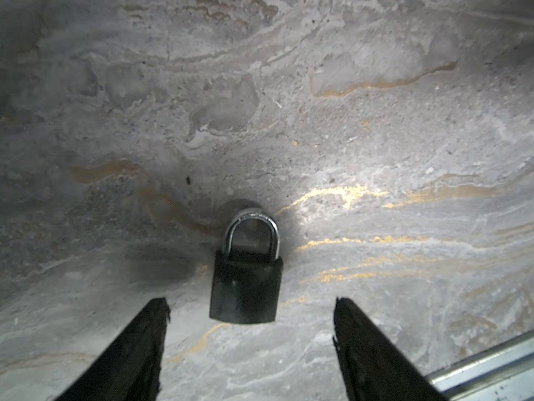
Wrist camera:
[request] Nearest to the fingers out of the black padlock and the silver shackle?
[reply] black padlock
